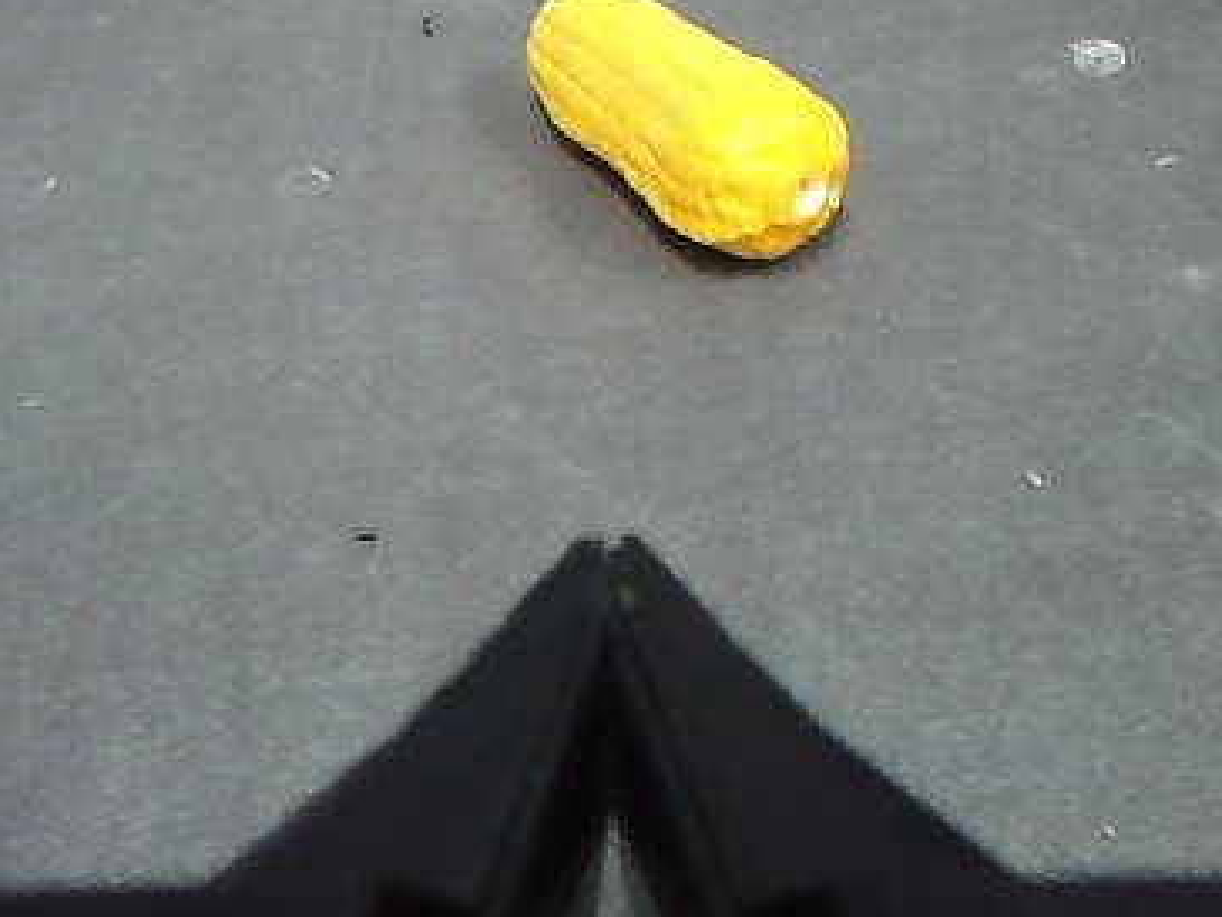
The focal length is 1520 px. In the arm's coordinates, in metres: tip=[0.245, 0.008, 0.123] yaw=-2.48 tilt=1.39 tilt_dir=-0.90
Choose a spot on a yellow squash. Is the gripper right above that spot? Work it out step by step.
Yellow squash: pixel (733, 152)
Where the gripper would land: below the image
Gap right in the image ≈ 0.023 m
Gap up in the image ≈ 0.225 m
Image right, in the arm's axes = (cos(yaw), sin(yaw)) = (cos(-2.48), sin(-2.48)) = (-0.789, -0.614)
Image up, in the arm's axes = (-sin(yaw), cos(yaw)) = (0.614, -0.789)
Move = gap right × image right + gap up × image up = 0.023 × (-0.789, -0.614) + 0.225 × (0.614, -0.789) = (0.120, -0.192) m
New position = tip + move = (0.245, 0.008) + (0.120, -0.192) = (0.365, -0.184) m
Distance to move = √(0.120² + (-0.192)²) = 0.226 m
Lined up (within 0.02 m)? 0.226 ≥ 0.02, so no
